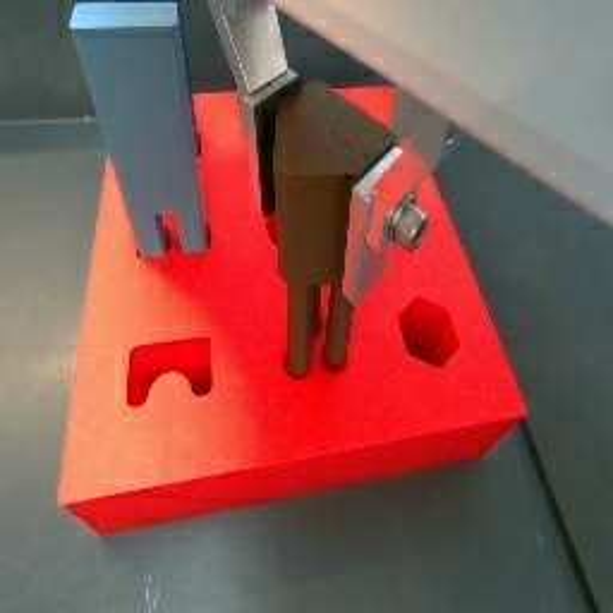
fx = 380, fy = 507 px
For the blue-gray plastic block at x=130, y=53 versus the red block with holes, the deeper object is the red block with holes.
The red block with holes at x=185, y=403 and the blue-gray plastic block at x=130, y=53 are 11.9 cm apart.
